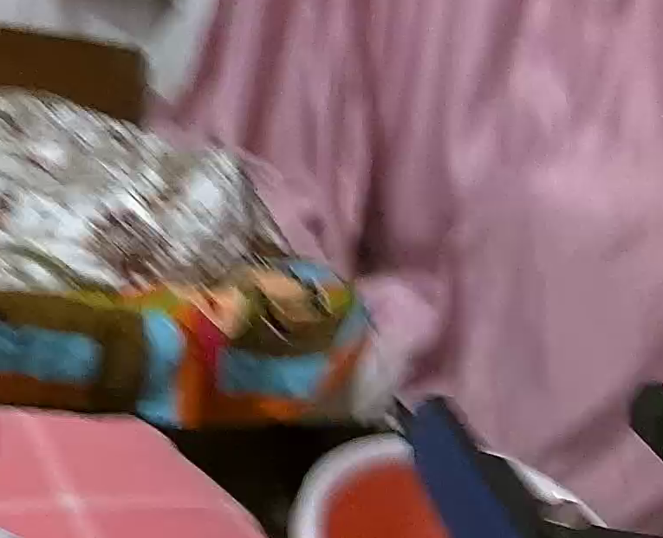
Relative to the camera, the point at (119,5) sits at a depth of 2.331 m.
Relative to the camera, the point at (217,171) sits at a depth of 1.195 m.
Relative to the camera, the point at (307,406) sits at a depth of 0.798 m.
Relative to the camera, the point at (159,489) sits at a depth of 0.283 m.
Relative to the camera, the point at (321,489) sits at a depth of 0.365 m.
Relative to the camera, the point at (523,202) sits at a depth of 0.683 m.
